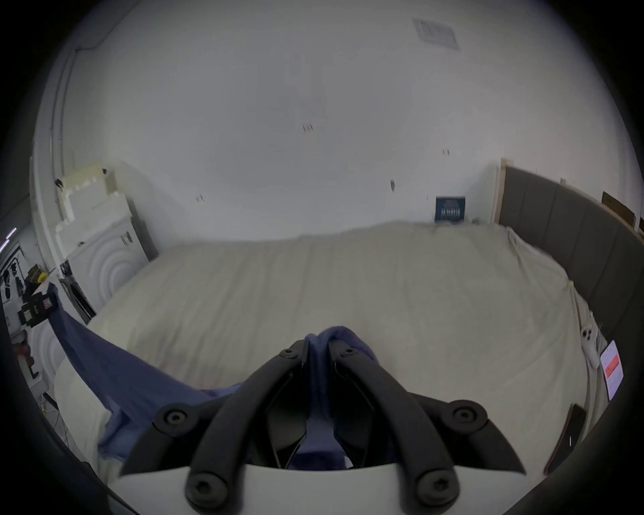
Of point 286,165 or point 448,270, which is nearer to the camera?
point 448,270

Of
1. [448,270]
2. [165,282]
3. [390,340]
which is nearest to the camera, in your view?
[390,340]

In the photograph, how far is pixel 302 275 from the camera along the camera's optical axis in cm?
57.5

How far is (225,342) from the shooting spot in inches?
14.93

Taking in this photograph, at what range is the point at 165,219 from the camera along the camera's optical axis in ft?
3.054

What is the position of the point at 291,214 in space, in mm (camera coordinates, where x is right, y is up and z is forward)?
(-141, 203, 867)

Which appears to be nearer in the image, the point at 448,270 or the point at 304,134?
the point at 448,270

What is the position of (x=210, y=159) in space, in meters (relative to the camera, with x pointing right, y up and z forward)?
(-0.543, 0.479, 0.746)

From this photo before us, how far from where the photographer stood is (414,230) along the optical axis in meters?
0.721

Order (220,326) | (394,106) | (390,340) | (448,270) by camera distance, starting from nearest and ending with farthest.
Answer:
(390,340), (220,326), (448,270), (394,106)

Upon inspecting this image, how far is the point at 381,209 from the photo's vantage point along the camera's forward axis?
822 mm

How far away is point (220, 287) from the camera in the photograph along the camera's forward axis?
1.869 ft

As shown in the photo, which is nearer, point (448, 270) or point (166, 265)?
point (448, 270)

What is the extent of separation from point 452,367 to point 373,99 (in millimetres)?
900

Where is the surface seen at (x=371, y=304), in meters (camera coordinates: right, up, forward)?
(0.116, -0.108, 0.429)

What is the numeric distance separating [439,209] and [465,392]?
0.807 meters

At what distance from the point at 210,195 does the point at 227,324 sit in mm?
726

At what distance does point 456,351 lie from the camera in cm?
27.6

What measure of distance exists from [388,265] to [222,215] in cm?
83.0

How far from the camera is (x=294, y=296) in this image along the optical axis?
49.5 cm

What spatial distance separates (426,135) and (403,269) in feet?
1.992

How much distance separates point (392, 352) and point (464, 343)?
0.151m

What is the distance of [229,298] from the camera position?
51.7 centimetres
